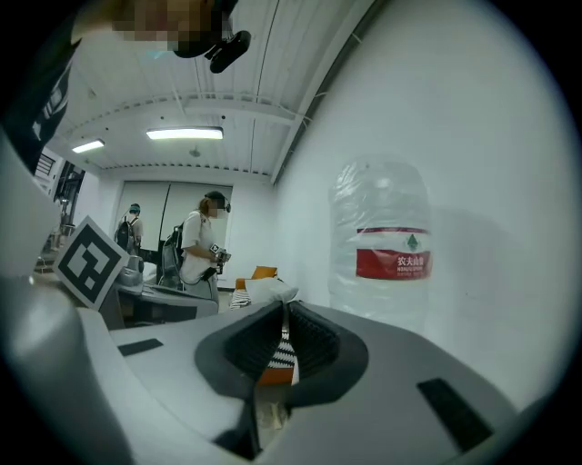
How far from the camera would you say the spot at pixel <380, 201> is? ~9.7 inches
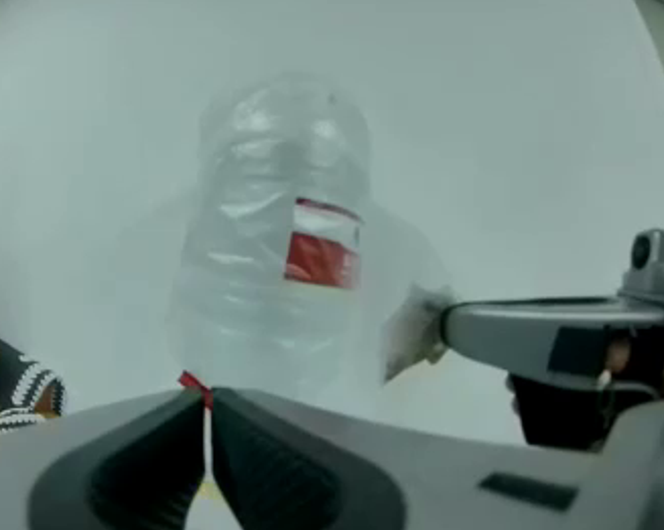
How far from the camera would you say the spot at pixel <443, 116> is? ~26.5 inches
